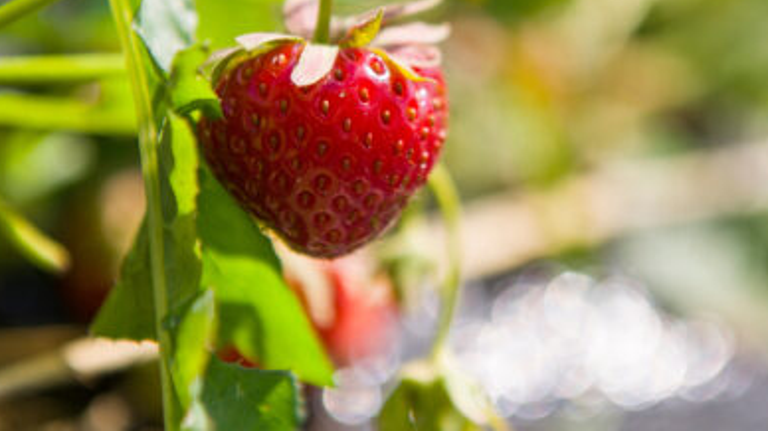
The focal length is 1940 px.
Range to the strawberry at pixel x=329, y=127?
8.2 inches from the camera.
0.6 inches of clearance, enough for the strawberry at pixel x=329, y=127?
No
